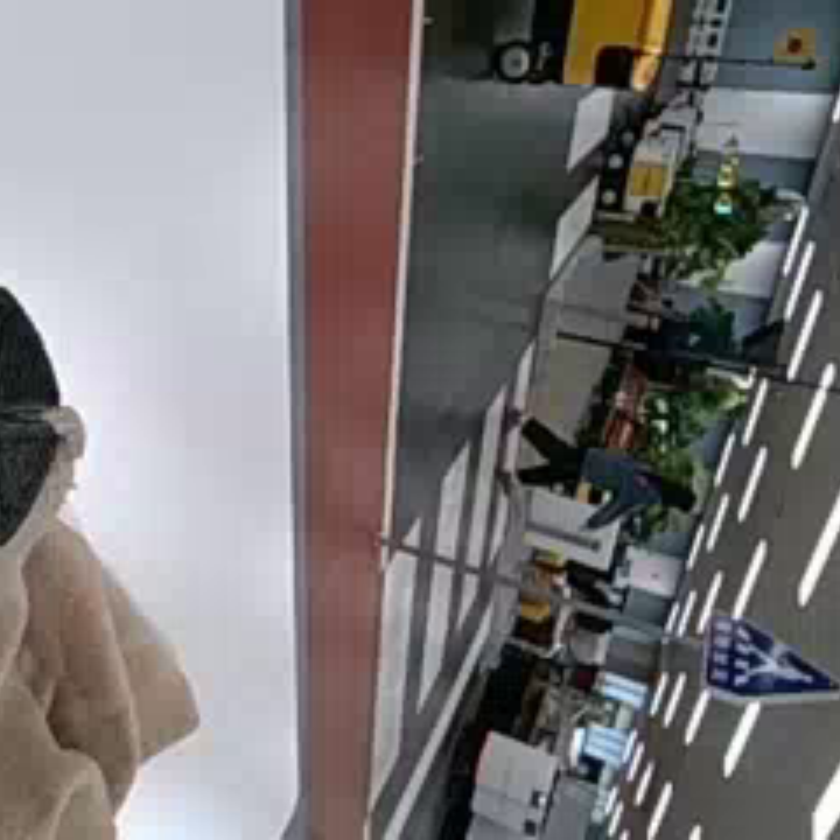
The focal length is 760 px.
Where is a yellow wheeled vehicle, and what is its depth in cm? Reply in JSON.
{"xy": [596, 40], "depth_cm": 350.4}
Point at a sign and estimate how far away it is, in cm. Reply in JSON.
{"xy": [757, 673], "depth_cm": 304.2}
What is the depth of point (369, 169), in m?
2.719
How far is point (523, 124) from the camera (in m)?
4.619
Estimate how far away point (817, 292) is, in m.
9.560
